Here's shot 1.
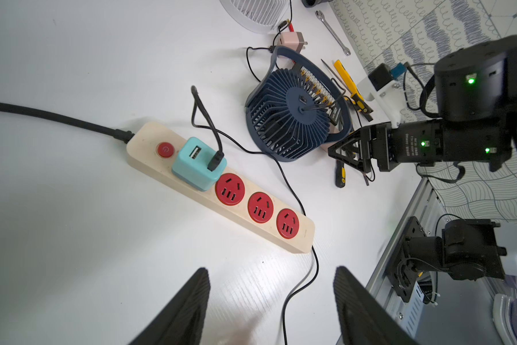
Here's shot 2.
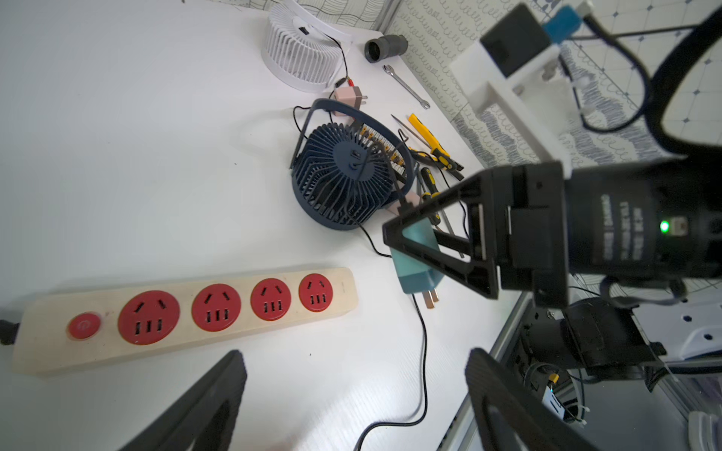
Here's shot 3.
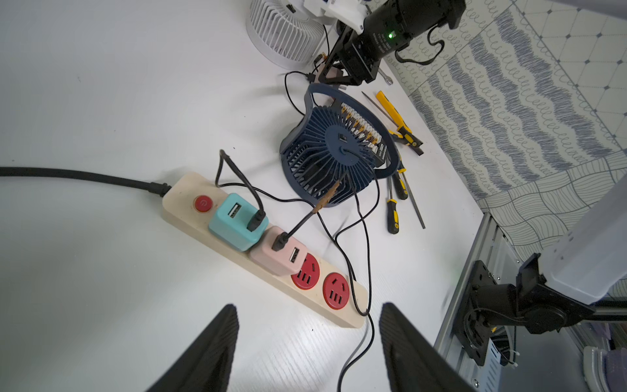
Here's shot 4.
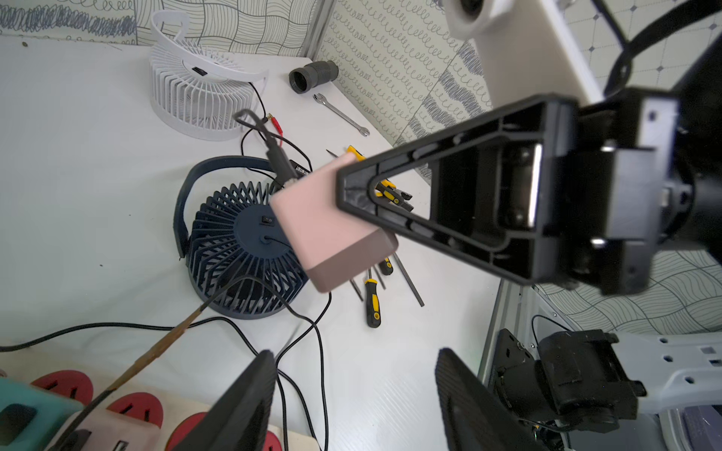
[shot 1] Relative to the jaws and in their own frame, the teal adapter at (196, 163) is 0.067 metres left, 0.014 metres up and 0.094 metres forward.
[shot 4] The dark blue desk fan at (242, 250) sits 0.178 metres from the gripper's fingertips.
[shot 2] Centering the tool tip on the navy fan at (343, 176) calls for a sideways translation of 0.015 metres left.
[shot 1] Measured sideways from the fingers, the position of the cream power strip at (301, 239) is 0.040 metres right.
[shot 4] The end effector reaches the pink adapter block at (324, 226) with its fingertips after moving 0.013 metres left, 0.038 metres up and 0.030 metres forward.
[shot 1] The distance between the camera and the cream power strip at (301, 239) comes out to 0.265 metres.
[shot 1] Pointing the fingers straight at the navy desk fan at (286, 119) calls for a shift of 0.020 metres right and 0.021 metres up.
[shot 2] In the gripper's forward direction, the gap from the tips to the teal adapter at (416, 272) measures 0.098 metres.
